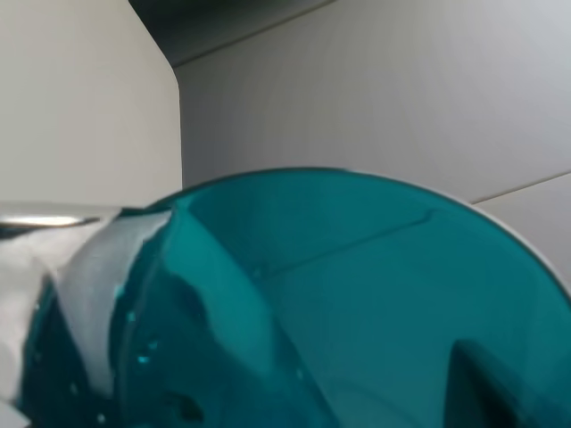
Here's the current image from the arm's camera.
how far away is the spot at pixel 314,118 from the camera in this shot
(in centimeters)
about 59.6 centimeters

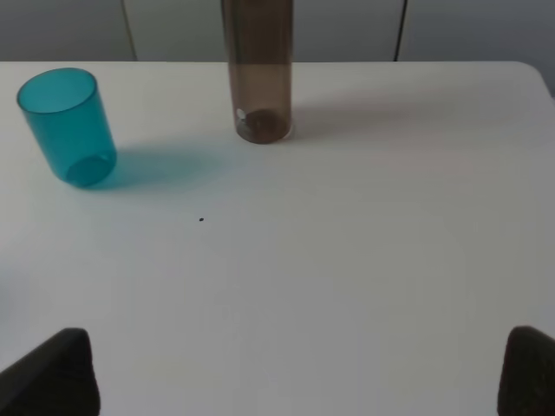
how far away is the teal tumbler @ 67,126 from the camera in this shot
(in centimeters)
about 48.4 centimeters

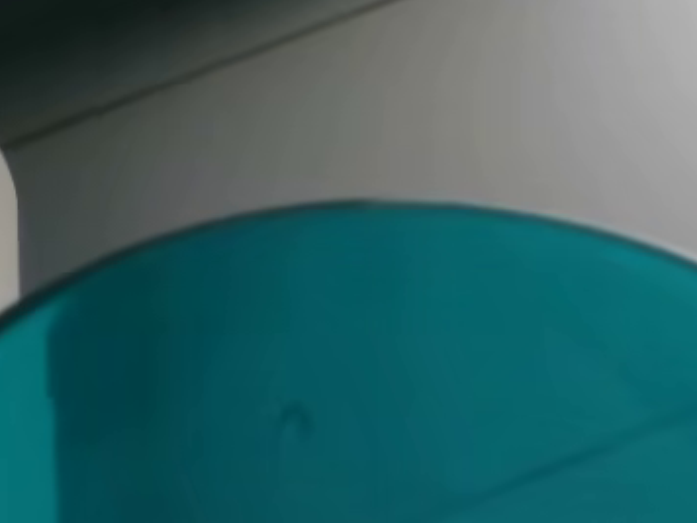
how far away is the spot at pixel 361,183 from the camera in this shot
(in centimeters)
about 63.1 centimeters

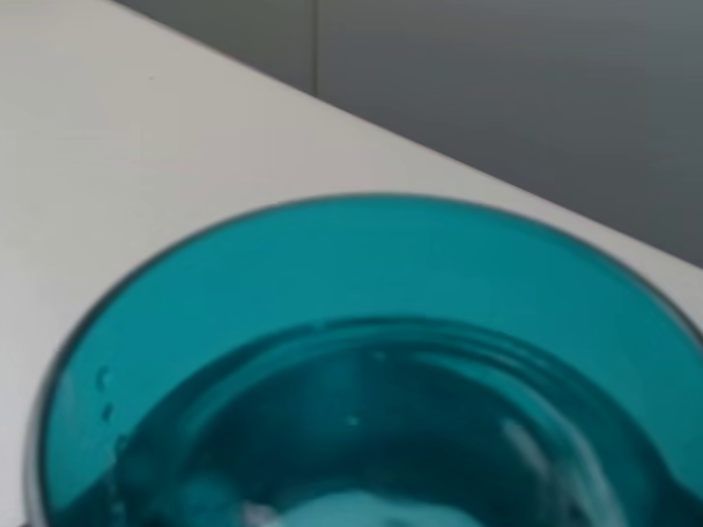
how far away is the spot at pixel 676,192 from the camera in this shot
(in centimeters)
about 39.9 centimeters

